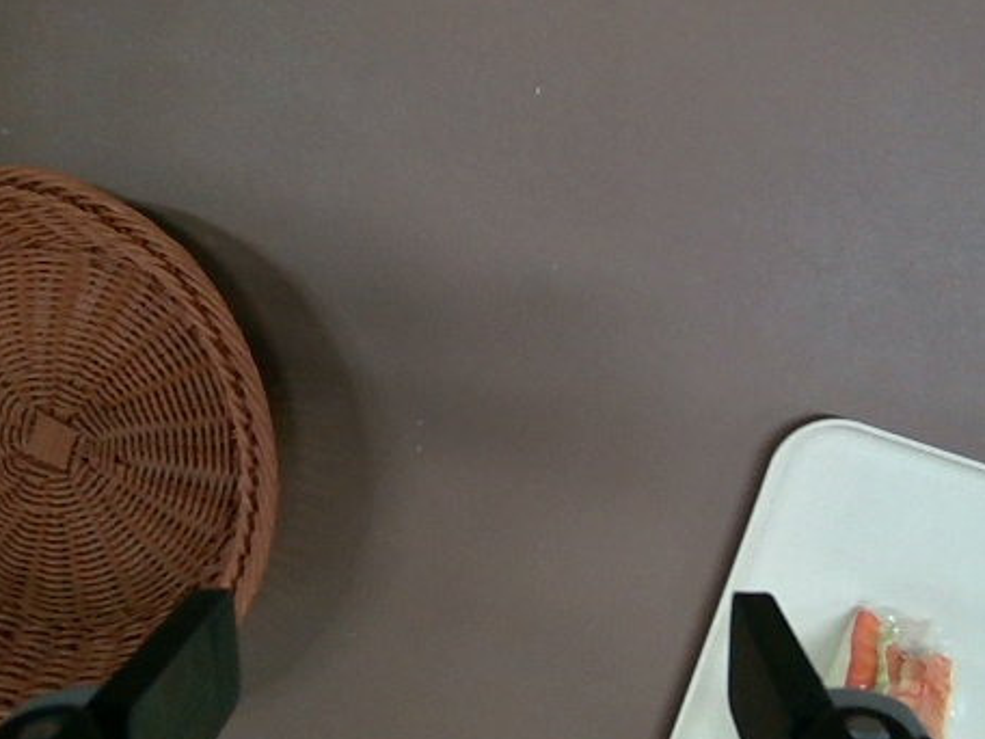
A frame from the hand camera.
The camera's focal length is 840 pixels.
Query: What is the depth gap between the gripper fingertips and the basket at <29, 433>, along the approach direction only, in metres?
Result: Around 0.293 metres to go.
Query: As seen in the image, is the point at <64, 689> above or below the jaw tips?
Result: In the image, the point at <64, 689> is below the jaw tips.
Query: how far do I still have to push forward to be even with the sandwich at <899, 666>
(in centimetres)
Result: Close to 21.8 centimetres.
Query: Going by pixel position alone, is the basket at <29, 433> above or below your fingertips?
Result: The basket at <29, 433> appears above the fingertips in the camera image.
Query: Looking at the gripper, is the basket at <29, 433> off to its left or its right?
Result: Pretty sure it's left.
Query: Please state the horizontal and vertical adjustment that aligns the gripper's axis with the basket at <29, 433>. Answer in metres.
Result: The alignment correction needed for the basket at <29, 433> in the gripper frame is 0.275 metres to the left and 0.052 metres down.
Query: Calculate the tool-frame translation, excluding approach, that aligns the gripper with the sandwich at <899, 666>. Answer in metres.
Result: Shift 0.182 metres to the right and 0.147 metres down.
